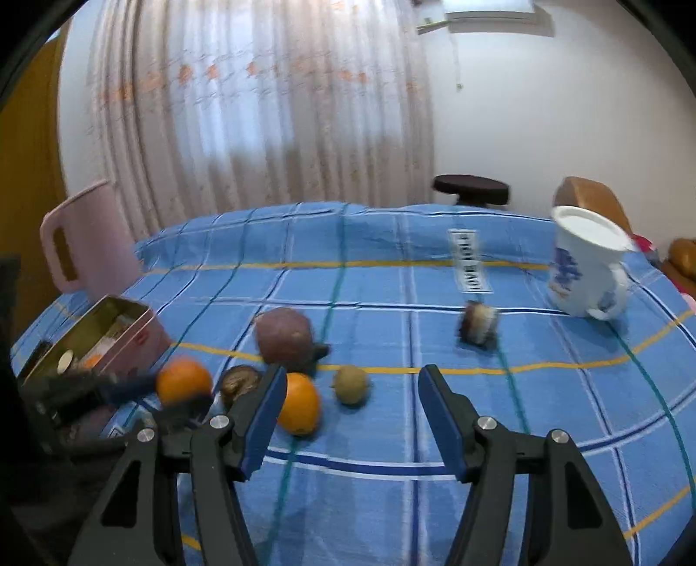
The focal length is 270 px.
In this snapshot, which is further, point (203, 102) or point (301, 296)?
point (203, 102)

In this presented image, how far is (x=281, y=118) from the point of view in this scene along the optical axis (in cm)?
109.5

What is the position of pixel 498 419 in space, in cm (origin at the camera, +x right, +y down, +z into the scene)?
(9.8, 7.9, 14.5)

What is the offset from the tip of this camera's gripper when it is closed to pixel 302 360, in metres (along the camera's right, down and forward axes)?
(-0.036, 0.007, 0.058)

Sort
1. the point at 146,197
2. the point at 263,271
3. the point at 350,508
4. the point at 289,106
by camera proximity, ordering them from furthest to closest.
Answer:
the point at 289,106 → the point at 146,197 → the point at 263,271 → the point at 350,508

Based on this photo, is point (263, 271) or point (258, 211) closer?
point (263, 271)

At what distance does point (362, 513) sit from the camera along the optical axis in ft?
0.36

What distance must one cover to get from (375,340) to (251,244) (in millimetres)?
251

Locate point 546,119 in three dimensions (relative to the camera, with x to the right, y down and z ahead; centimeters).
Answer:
(160.0, -147.7, 135.8)

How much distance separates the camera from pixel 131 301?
235mm

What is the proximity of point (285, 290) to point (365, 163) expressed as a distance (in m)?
1.59

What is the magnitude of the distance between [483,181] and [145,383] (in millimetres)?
2226

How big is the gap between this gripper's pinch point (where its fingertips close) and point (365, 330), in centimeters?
10.8

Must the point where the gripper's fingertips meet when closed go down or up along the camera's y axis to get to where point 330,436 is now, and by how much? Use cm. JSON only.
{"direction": "down", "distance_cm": 5.0}

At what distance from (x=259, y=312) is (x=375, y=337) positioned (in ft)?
0.42

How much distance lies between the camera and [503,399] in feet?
0.52

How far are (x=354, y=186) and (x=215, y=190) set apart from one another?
894 mm

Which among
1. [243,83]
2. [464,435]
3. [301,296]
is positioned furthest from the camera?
[243,83]

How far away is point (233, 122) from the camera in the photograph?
951 millimetres

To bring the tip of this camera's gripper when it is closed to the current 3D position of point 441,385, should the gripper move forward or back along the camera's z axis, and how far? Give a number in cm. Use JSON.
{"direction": "back", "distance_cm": 3.4}

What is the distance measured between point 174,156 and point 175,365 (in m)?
1.10

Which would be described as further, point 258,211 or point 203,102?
point 203,102

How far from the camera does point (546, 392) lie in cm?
15.3

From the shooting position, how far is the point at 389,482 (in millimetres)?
124

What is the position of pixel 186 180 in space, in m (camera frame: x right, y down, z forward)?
(-0.693, -0.503, 0.892)

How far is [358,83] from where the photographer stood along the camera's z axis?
4.273ft

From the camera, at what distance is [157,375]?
0.14 meters
